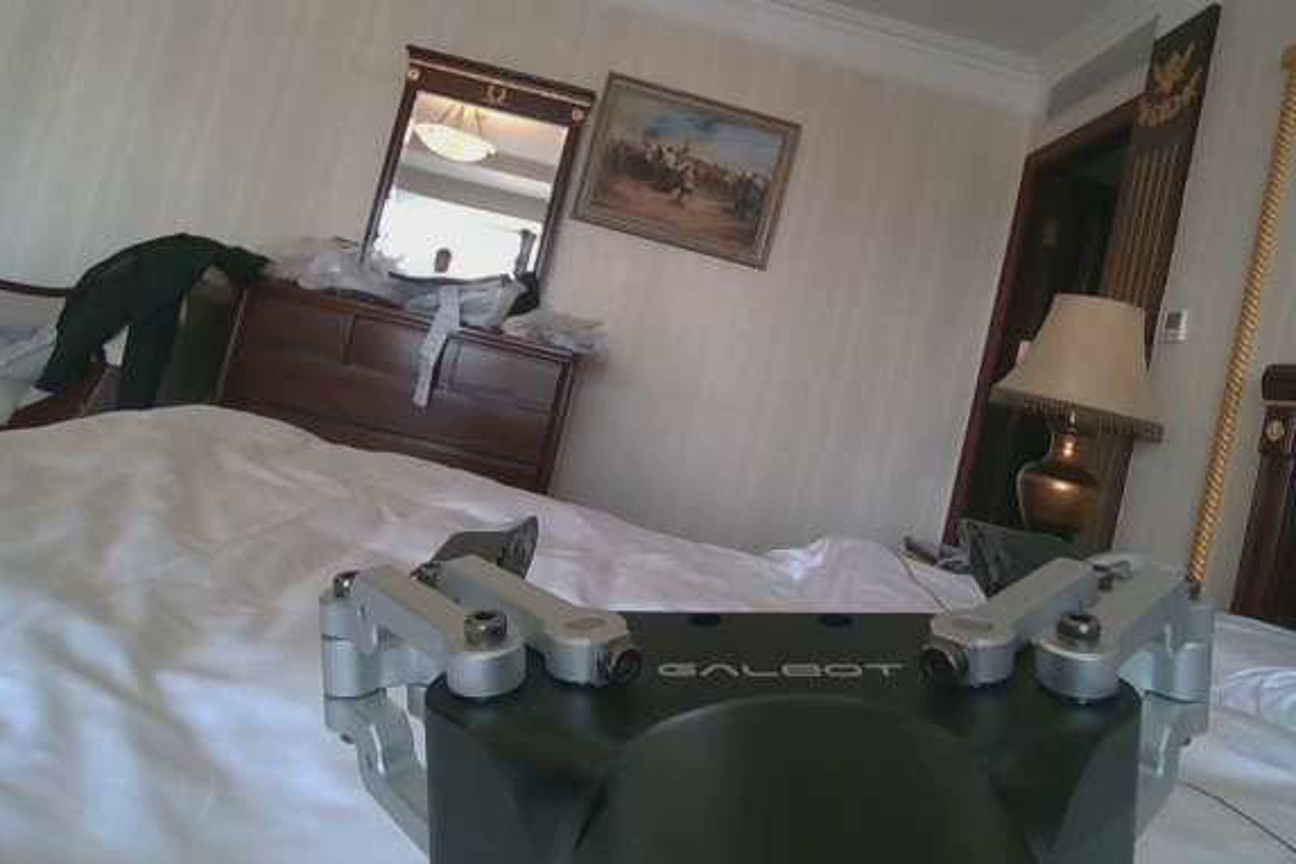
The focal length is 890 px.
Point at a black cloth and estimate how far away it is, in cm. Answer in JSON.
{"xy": [136, 290], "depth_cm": 263.7}
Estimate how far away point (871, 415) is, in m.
3.658
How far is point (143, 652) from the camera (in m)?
0.576
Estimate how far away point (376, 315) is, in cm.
301.8
